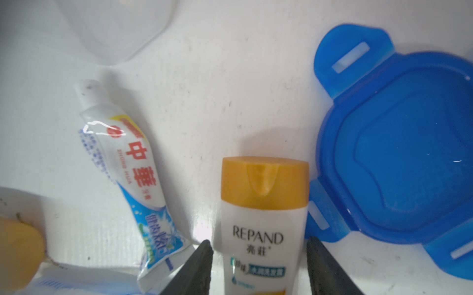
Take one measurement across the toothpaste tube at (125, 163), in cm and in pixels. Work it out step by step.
True size ≈ 10.6 cm
Edges: (93, 80), (168, 275)
Apparent size = √((168 − 93)² + (275 − 80)²) = 209 px
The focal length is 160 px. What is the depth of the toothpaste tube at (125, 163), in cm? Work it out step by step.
Depth = focal length × true size / apparent size = 160 × 10.6 / 209 = 8.1 cm
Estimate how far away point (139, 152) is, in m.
0.088
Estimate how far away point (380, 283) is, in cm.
9.3
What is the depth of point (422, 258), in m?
0.089
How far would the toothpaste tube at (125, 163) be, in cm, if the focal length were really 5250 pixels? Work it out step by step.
Depth = focal length × true size / apparent size = 5250 × 10.6 / 209 = 266.3 cm
